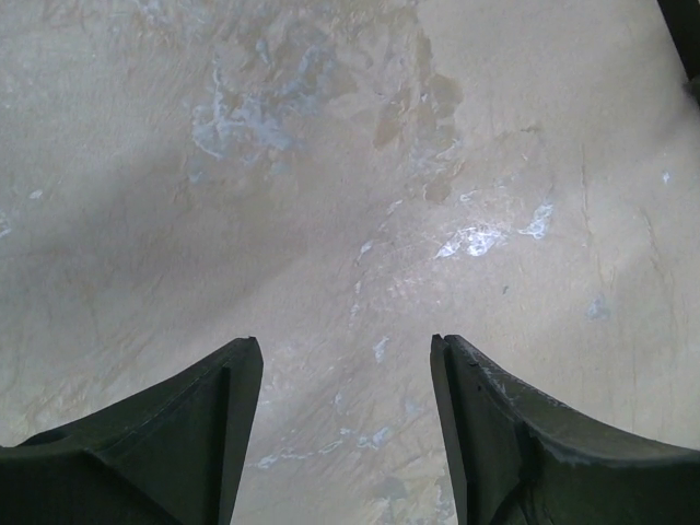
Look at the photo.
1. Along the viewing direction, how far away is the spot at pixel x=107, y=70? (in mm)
~176mm
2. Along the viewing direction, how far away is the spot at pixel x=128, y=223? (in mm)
~189mm
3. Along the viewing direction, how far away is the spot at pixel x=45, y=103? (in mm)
~173mm
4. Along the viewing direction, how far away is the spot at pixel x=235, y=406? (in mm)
~122mm
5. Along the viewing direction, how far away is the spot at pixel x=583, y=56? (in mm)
~228mm
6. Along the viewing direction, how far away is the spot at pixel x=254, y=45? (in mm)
~188mm
